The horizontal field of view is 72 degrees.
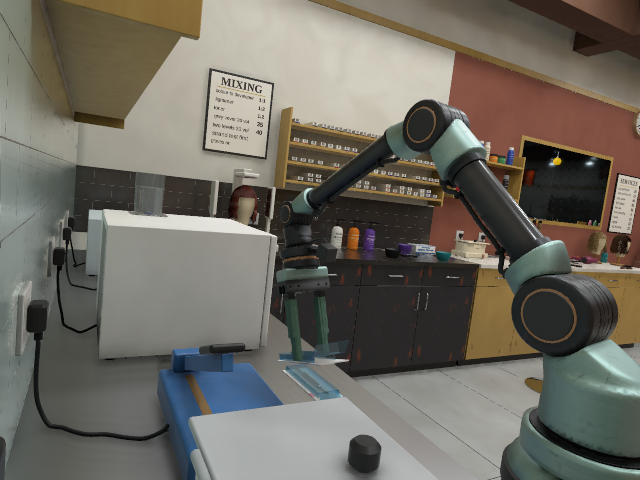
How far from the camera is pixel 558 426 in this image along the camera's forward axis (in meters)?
0.393

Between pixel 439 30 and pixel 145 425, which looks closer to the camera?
pixel 145 425

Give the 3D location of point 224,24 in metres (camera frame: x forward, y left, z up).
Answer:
(2.892, 0.624, 1.409)

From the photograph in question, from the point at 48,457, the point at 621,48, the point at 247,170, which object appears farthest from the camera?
the point at 621,48

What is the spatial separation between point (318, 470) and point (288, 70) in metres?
3.120

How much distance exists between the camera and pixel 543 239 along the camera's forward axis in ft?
1.445

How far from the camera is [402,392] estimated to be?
9.753 feet

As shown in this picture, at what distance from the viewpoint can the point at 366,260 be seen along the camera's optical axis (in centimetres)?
293.9

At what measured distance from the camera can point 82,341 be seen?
98.9 cm

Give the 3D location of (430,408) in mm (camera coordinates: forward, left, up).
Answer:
(2782, -695, -1060)

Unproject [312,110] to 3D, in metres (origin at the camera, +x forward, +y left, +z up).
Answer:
(3.260, 0.055, 0.954)

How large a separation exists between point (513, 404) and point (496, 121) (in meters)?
2.510

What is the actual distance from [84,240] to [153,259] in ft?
6.875

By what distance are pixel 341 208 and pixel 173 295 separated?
2.621m

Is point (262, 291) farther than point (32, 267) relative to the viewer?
Yes

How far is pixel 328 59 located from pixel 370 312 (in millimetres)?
1864

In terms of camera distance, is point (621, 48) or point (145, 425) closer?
point (145, 425)

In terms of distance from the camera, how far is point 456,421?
2.649 metres

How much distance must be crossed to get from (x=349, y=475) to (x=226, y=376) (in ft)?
1.560

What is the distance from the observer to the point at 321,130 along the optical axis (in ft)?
10.254

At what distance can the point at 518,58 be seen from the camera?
162.82 inches

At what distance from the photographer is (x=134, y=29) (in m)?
0.740

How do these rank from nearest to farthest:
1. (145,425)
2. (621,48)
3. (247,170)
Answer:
1. (145,425)
2. (247,170)
3. (621,48)
